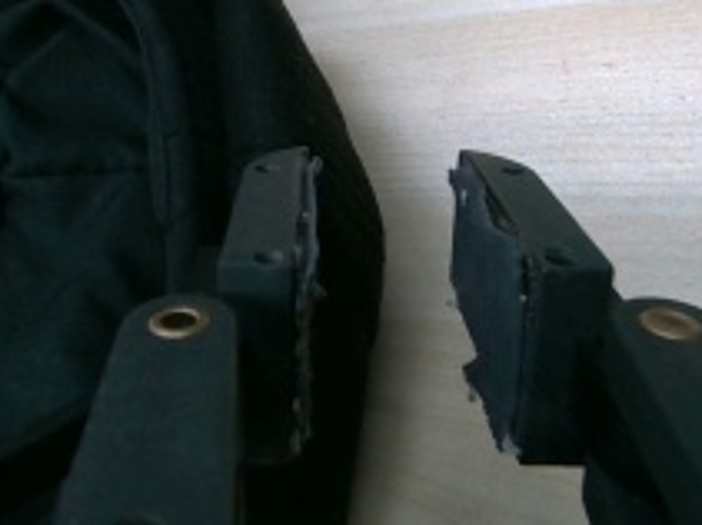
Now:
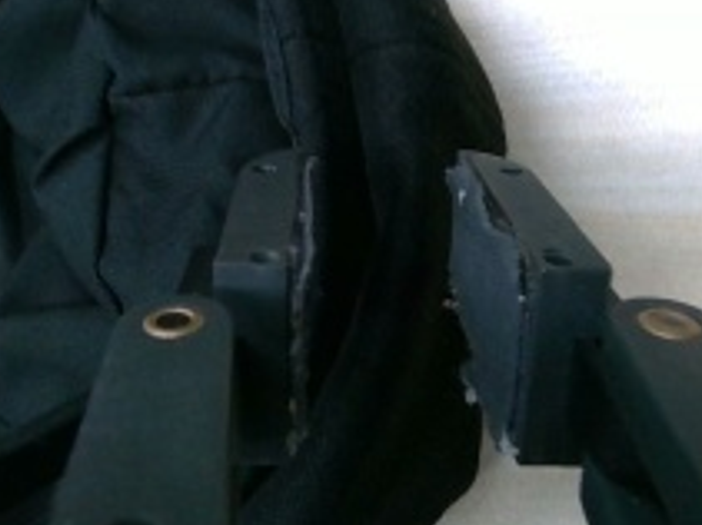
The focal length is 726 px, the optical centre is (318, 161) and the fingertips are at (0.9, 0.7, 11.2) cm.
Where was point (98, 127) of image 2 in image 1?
out of view
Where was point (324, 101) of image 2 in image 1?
[200, 199]
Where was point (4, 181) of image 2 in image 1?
out of view
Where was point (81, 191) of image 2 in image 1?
out of view
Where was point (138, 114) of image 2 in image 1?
[28, 196]
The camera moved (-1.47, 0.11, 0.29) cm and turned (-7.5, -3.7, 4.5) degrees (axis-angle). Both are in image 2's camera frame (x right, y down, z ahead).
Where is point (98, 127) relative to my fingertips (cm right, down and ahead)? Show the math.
Match in image 1: out of view, so can't triangulate
Depth by eye: about 17.1 cm
Right of the camera = (x - centre x) * depth / focal length = (98 - 318) * 17.1 / 726 = -5.2 cm
Down from the camera = (y - centre y) * depth / focal length = (127 - 161) * 17.1 / 726 = -0.8 cm
From the fingertips = (right, down, depth) - fingertips = (-5.2, -0.8, 17.1) - (0.9, 0.7, 11.2) = (-6.1, -1.5, 5.9) cm
Is that point where the fingertips would close? no
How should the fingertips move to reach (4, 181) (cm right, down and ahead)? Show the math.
Match in image 1: out of view, so can't triangulate
Depth by eye: about 21.7 cm
Right of the camera = (x - centre x) * depth / focal length = (4 - 318) * 21.7 / 726 = -9.4 cm
Down from the camera = (y - centre y) * depth / focal length = (181 - 161) * 21.7 / 726 = 0.6 cm
From the fingertips = (right, down, depth) - fingertips = (-9.4, 0.6, 21.7) - (0.9, 0.7, 11.2) = (-10.3, -0.1, 10.5) cm
Is that point where the fingertips would close? no
